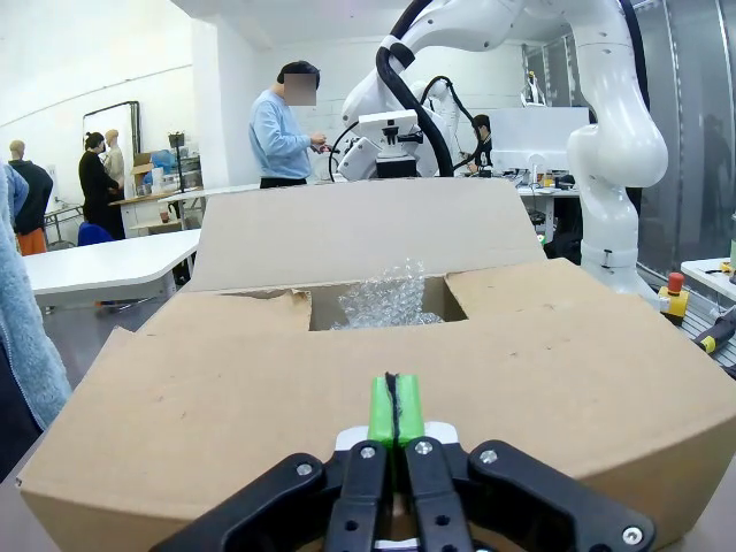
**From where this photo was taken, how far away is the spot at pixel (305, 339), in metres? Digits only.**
0.209

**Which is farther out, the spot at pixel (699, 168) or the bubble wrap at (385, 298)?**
spot at pixel (699, 168)

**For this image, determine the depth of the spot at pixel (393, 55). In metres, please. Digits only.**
0.596

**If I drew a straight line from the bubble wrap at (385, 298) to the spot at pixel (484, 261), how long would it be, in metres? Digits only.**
0.100

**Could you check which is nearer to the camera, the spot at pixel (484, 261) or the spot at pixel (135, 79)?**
spot at pixel (484, 261)

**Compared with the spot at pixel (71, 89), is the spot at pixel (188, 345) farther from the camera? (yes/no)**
No

